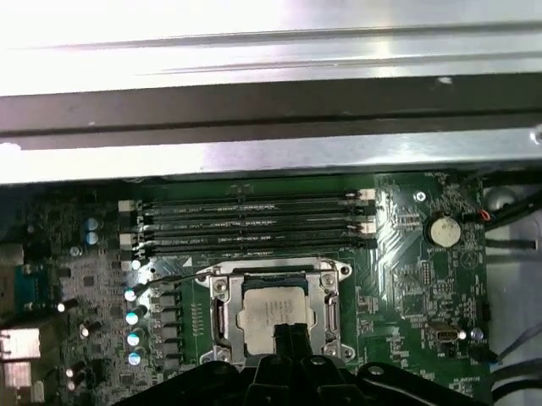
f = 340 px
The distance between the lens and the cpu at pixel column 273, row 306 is 8.5 inches.
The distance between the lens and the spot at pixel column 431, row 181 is 8.8 inches.
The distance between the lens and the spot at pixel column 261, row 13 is 9.2 inches.
